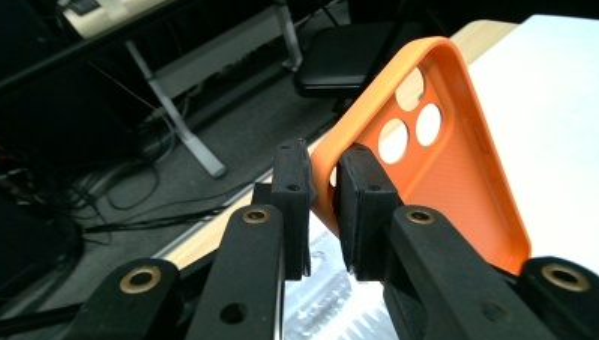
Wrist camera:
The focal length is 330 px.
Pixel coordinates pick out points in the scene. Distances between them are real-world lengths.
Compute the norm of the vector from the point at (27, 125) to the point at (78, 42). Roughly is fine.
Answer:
0.9 m
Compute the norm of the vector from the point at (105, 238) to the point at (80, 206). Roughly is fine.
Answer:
0.3 m
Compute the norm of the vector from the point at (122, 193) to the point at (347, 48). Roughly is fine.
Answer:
1.2 m
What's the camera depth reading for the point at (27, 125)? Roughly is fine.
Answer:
1.4 m
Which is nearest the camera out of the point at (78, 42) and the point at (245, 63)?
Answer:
the point at (78, 42)
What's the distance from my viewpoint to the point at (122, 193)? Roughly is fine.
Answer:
1.5 m
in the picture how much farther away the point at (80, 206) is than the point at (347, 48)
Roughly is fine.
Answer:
0.5 m
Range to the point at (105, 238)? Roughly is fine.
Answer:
1.4 m
